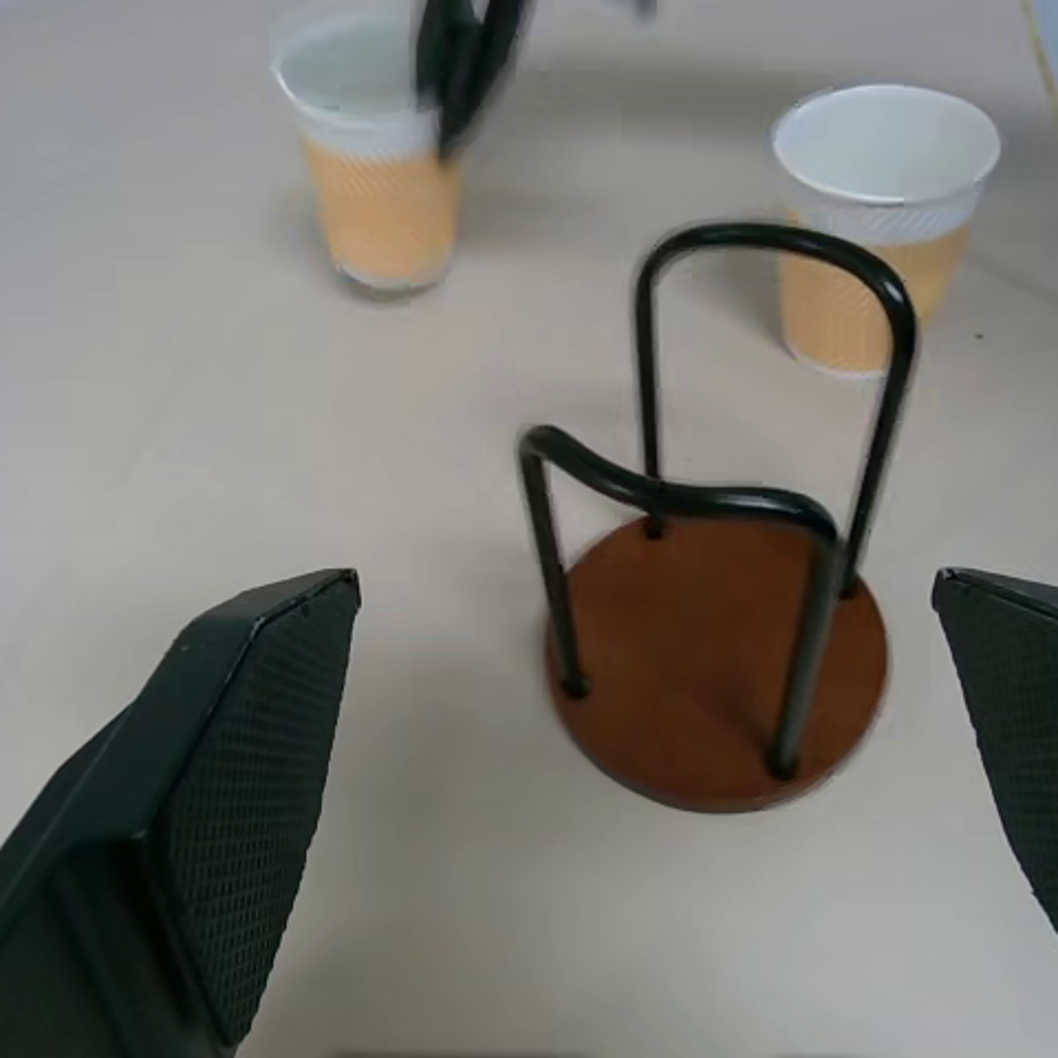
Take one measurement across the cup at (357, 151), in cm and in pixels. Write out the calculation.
Actual span ≈ 5.3 cm
Opposite edges: (308, 165), (435, 129)
Apparent span = sqrt((435 - 308)^2 + (165 - 129)^2) = 132 px
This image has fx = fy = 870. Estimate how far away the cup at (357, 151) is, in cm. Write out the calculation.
Distance from the camera = focal length * actual span / apparent span = 870 * 5.3 / 132 = 34.9 cm
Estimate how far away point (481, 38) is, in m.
0.308
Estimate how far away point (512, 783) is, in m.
0.253
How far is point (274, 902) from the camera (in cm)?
7.7
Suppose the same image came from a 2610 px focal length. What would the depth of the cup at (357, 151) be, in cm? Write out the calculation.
Distance from the camera = focal length * actual span / apparent span = 2610 * 5.3 / 132 = 104.8 cm
